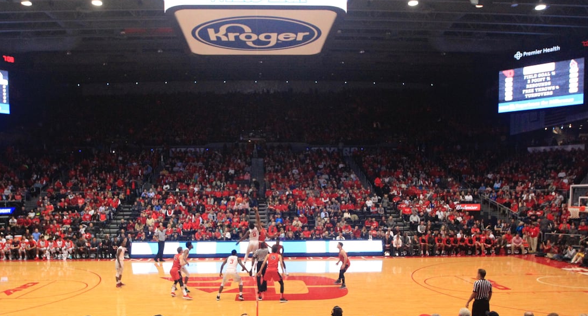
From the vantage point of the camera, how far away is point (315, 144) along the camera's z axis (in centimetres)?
3541

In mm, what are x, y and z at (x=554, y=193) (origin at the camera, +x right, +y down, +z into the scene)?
(13805, 1967, 26271)

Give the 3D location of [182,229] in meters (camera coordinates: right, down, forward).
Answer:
(-5.51, 3.54, 23.14)

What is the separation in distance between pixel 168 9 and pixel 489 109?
30.1m

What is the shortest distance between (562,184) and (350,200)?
1160cm

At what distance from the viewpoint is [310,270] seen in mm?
18850

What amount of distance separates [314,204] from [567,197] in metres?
13.2

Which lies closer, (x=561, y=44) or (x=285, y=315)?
(x=285, y=315)

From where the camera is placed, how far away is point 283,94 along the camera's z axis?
3773cm

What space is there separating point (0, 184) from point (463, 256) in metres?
26.0

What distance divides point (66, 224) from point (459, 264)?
1907cm

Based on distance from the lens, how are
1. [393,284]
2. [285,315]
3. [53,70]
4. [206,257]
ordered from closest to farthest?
[285,315]
[393,284]
[206,257]
[53,70]

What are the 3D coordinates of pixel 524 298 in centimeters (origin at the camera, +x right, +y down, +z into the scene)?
(652, 403, 1381)

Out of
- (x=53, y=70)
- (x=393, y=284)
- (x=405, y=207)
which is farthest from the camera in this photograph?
(x=53, y=70)

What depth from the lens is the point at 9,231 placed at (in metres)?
23.6

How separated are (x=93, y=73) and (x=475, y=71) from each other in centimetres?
2686

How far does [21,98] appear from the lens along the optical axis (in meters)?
32.3

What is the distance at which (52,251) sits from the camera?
877 inches

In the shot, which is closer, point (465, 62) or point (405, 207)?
point (405, 207)

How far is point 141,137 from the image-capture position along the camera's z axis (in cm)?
3452

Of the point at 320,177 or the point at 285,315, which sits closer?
the point at 285,315

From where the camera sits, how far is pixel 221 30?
10309 millimetres

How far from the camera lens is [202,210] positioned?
2494 centimetres
